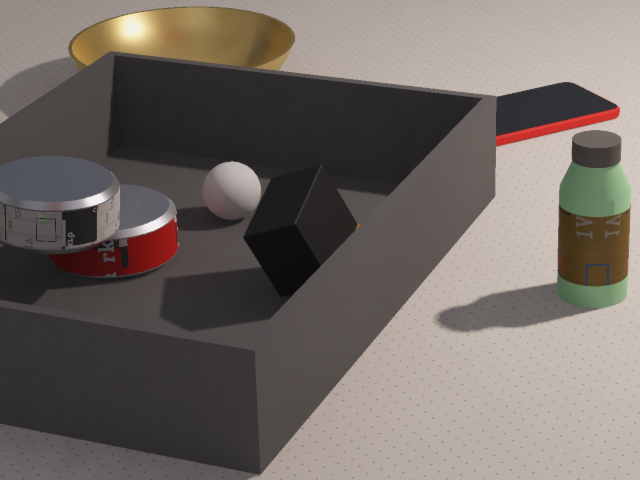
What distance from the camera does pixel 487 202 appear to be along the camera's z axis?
4.558ft

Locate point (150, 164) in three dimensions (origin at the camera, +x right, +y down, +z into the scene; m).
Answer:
(-0.124, -0.055, 1.469)

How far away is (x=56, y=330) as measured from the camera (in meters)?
1.087

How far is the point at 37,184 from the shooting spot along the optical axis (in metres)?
1.248

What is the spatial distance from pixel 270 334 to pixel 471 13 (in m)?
0.783

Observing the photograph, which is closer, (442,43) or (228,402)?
(228,402)

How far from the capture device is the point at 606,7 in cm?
178.5

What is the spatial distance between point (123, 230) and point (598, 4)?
2.200 ft

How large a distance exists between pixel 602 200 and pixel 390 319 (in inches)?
5.84

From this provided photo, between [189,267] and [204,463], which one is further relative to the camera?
[189,267]

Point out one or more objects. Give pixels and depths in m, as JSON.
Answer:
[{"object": "ball", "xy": [231, 190], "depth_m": 1.349}, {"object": "box", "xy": [298, 227], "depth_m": 1.216}]

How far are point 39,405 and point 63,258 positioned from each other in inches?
7.72

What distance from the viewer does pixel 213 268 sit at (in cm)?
130.3

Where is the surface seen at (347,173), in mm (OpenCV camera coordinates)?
(20, -48, 1436)

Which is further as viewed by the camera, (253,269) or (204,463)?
(253,269)

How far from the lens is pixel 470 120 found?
1.333 m

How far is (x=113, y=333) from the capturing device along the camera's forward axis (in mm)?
1072

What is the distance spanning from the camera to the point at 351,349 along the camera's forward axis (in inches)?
46.28
